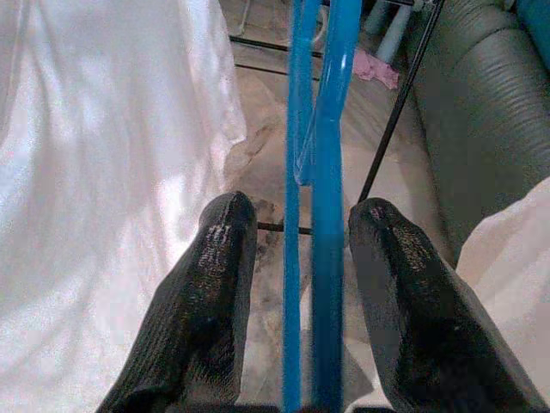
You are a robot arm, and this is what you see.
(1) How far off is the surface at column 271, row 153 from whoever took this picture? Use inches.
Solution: I'd estimate 37.7 inches.
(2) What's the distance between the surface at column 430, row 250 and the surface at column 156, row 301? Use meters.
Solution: About 0.056 meters, straight-line.
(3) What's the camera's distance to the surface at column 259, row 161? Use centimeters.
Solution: The camera is 93.9 centimeters from the surface at column 259, row 161.
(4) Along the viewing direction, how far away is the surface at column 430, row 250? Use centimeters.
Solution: Its depth is about 7.4 centimeters.
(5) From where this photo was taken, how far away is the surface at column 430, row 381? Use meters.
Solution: Depth: 0.060 meters.
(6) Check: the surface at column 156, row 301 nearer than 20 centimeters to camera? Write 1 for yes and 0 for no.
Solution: 1
